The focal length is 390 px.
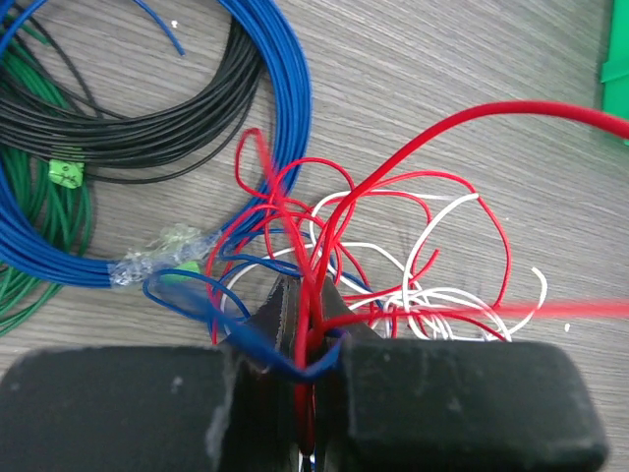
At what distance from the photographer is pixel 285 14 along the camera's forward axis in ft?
0.619

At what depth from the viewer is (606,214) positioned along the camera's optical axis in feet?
0.940

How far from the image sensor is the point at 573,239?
27.2 centimetres

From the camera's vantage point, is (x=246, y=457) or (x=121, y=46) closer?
(x=246, y=457)

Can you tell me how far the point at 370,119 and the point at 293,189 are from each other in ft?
0.193

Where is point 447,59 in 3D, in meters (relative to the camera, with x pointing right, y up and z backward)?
(0.079, 0.106, -0.228)

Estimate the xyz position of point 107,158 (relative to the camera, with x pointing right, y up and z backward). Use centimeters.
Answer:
(-8.1, 3.1, -14.9)

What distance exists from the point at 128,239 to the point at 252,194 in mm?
57

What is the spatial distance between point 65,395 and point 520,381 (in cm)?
3.8

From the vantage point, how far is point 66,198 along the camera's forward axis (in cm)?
14.8

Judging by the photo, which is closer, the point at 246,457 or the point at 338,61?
the point at 246,457

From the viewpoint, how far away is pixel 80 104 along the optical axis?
15.5cm

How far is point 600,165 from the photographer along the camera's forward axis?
0.927 feet

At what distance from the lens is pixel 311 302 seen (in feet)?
0.362

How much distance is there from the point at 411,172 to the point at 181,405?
20.2cm

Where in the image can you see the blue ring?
[285,99]

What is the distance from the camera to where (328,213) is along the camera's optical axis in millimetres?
198

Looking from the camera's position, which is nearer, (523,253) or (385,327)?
(385,327)
